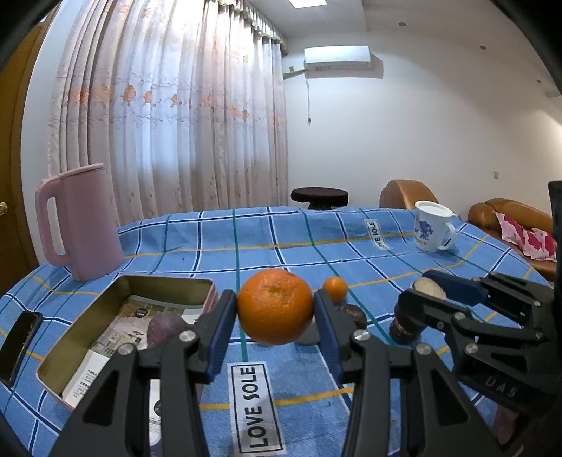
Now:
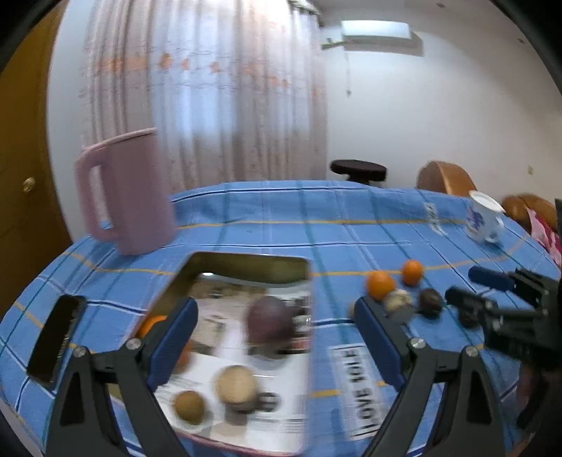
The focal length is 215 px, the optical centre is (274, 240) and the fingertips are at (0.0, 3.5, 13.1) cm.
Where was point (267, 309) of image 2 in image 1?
[161, 323]
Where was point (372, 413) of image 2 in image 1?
[262, 432]
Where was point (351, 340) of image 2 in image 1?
[252, 358]
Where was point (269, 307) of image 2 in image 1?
[163, 321]
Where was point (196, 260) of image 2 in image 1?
[124, 283]
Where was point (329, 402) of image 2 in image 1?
[221, 415]
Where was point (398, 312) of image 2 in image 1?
[308, 331]
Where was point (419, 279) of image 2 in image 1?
[344, 296]
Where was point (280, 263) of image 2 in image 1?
[195, 285]
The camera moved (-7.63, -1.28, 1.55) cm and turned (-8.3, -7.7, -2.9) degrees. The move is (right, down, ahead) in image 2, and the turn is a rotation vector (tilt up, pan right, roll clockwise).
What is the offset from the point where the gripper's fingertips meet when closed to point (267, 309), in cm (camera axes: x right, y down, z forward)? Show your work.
In image 1: (161, 323)
Lens distortion: too large to triangulate
Depth by eye ≈ 17.3 cm
Right of the camera ≈ -0.7 cm
Down from the camera ≈ 5.7 cm
From the fingertips = (right, down, depth) - fingertips = (-0.7, 5.7, 17.3) - (0.0, 3.5, 13.1) = (-0.7, 2.2, 4.2) cm
If I closed now, would that point be between the fingertips? no
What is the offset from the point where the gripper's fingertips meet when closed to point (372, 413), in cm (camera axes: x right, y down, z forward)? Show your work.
In image 1: (262, 432)
Lens distortion: too large to triangulate
Depth by eye ≈ 11.7 cm
Right of the camera ≈ 7.8 cm
Down from the camera ≈ 13.8 cm
From the fingertips = (right, down, depth) - fingertips = (7.8, 13.8, 11.7) - (0.0, 3.5, 13.1) = (7.8, 10.3, -1.4) cm
If I closed now, would that point be between the fingertips? no
